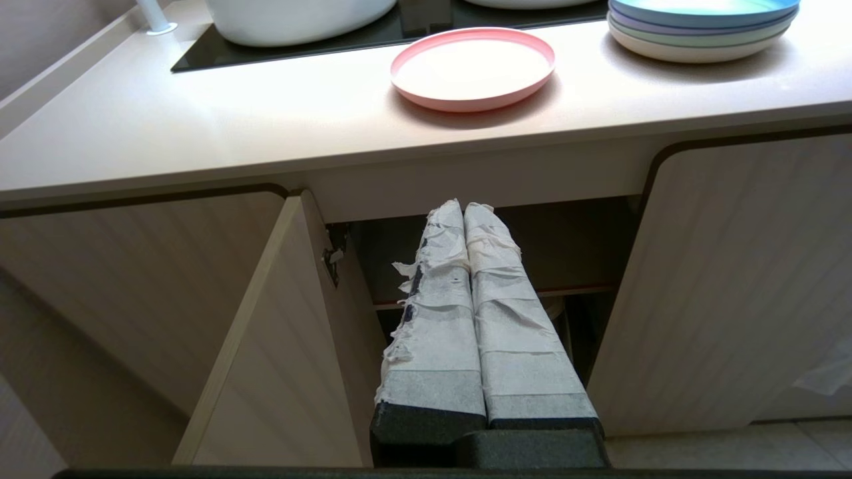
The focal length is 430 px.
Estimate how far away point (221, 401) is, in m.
0.307
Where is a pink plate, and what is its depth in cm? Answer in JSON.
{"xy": [471, 68], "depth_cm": 55.2}
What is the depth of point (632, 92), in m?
0.474
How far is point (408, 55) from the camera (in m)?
0.556
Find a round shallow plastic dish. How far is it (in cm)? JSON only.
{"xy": [655, 50], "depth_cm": 48.7}
